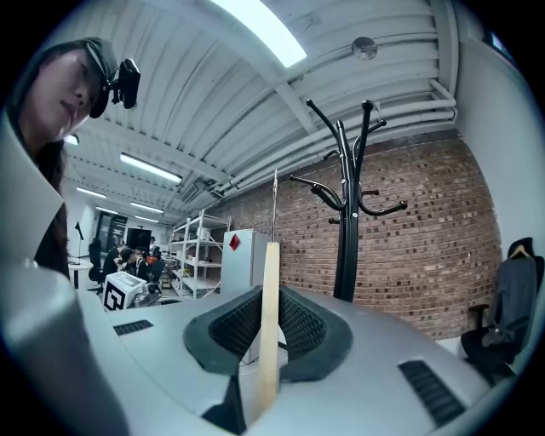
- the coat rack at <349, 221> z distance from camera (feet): 0.9
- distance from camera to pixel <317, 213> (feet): 4.9
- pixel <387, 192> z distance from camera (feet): 3.4
